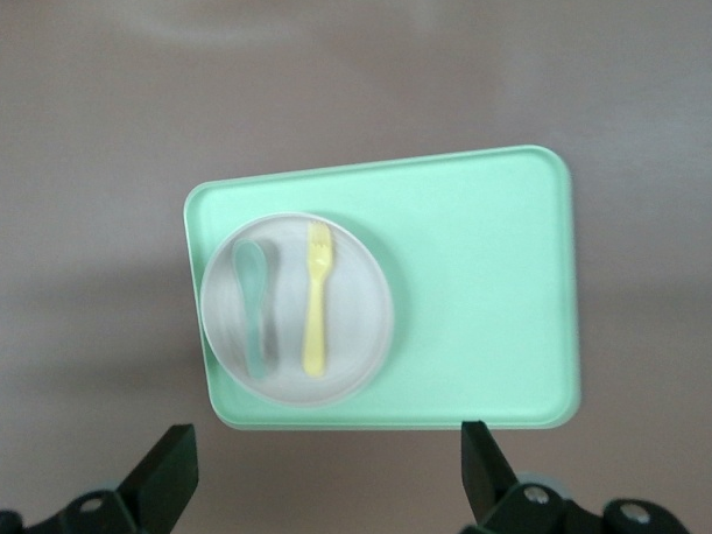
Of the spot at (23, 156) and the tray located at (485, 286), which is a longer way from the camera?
spot at (23, 156)
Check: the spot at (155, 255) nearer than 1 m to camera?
Yes.
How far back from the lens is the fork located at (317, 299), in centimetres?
45.9
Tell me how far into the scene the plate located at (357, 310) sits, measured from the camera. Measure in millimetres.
456
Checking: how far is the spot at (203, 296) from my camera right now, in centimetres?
46.3
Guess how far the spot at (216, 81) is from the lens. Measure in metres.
0.457
